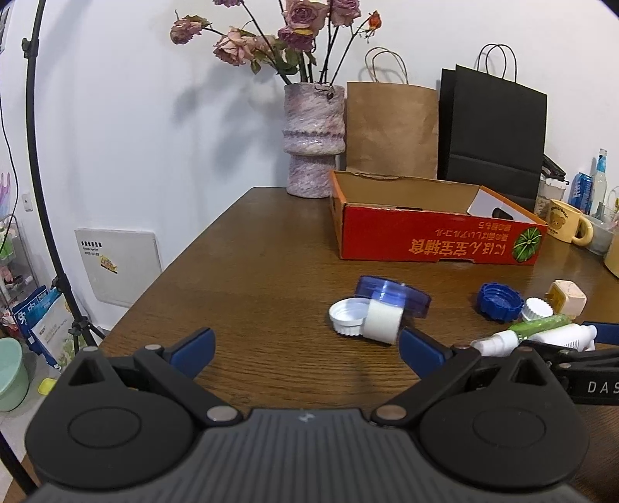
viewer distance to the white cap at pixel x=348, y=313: 0.229 meters
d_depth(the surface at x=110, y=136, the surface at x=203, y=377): 0.489 meters
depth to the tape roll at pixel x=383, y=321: 0.204 meters
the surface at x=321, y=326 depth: 0.247 meters
